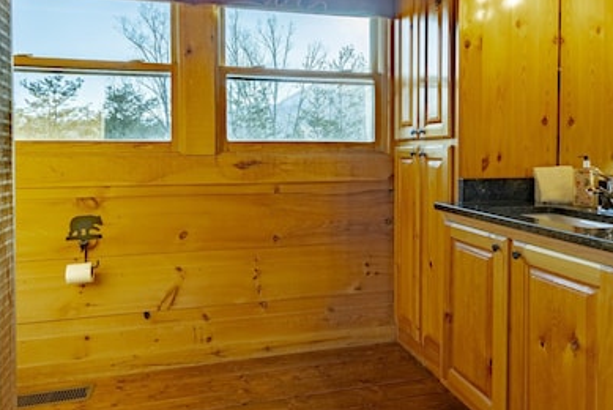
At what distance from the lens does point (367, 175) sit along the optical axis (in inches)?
103

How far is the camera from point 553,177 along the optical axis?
1.90 m

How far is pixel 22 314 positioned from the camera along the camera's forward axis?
2.26 m

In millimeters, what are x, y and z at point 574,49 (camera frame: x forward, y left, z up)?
(1961, -1207, 702)

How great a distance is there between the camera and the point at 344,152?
8.45 ft

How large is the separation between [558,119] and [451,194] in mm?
611

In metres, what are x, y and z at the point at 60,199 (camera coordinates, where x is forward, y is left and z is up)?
(2.24, 1.21, 0.03)

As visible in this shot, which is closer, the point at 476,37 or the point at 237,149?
the point at 476,37

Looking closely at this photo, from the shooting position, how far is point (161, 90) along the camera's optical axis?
2338 mm

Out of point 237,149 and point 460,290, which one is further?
point 237,149

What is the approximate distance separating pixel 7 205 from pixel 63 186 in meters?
1.07

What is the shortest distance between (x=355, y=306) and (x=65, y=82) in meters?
1.96

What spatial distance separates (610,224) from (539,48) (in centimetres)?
89

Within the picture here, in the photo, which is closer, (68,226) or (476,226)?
(476,226)

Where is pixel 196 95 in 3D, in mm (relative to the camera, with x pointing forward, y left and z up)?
(2324, 577, 579)

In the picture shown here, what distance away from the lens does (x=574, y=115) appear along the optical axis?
1999mm

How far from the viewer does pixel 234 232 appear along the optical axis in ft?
8.10

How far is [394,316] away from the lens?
8.85 feet

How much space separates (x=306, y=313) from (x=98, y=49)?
1788 millimetres

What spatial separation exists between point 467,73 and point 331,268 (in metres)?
1.30

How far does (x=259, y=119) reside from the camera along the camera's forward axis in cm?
248
